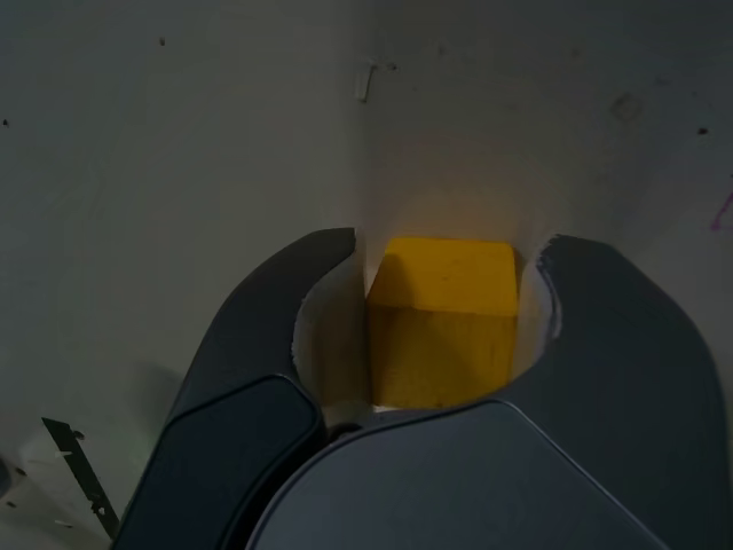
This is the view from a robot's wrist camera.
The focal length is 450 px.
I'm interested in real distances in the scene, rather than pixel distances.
Find the distance between the spot at <483, 30> and the spot at <268, 72>. Answer: 6.2 cm
From the viewpoint of this shot, is the spot at <483, 30> under 7 cm away? Write 1 for yes and 0 for no. Answer: 0
Measure how far the spot at <22, 316> and the spot at <187, 159> are from each other. Answer: 15.1 cm
